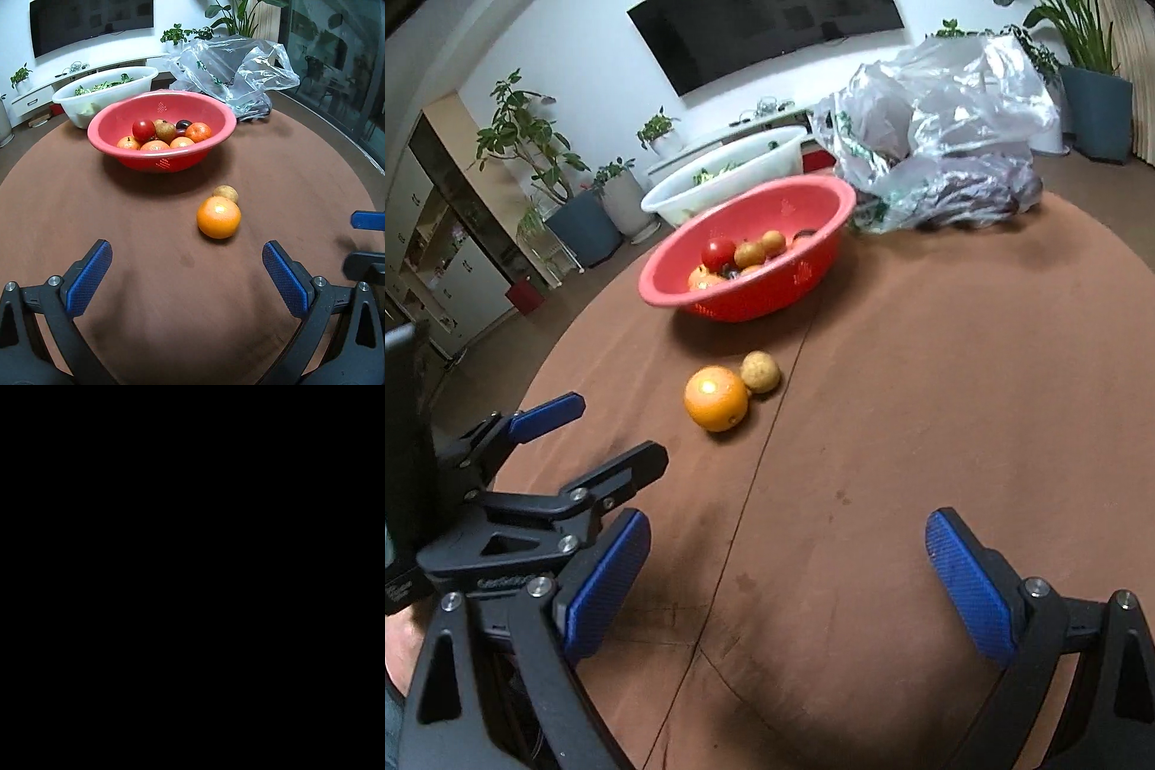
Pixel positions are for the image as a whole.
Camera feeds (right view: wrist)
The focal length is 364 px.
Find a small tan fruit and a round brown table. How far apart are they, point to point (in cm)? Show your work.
Small tan fruit: pixel (761, 372), depth ≈ 21.4 cm
Round brown table: pixel (992, 386), depth ≈ 17.3 cm
Offset across the image ≈ 12.7 cm
Depth offset = 21.4 - 17.3 = 4.1 cm
Distance = sqrt(offset across the image^2 + depth offset^2) = sqrt(12.7^2 + 4.1^2) = 13.3 cm
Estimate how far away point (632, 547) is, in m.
0.098
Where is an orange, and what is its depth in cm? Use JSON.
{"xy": [716, 398], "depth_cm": 20.0}
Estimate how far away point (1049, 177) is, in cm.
104.6
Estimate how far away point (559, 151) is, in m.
1.601
